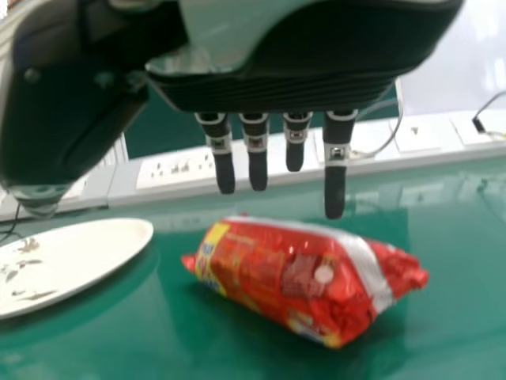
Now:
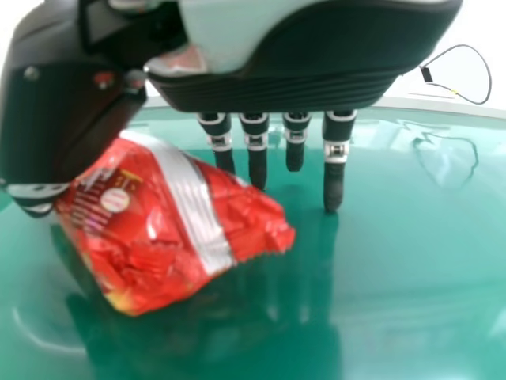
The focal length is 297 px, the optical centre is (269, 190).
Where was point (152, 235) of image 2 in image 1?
[353, 292]
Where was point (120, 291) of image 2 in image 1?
[332, 333]
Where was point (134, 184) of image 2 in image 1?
[333, 261]
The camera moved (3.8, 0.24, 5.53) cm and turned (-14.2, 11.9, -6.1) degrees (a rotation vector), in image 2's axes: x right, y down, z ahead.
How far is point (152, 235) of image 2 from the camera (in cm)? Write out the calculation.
Match in image 1: (353, 292)
Lens distortion: too large to triangulate
Estimated depth ~ 8.0 cm
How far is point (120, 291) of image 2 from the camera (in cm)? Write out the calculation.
Match in image 1: (332, 333)
Lens distortion: too large to triangulate
Estimated depth ~ 7.6 cm
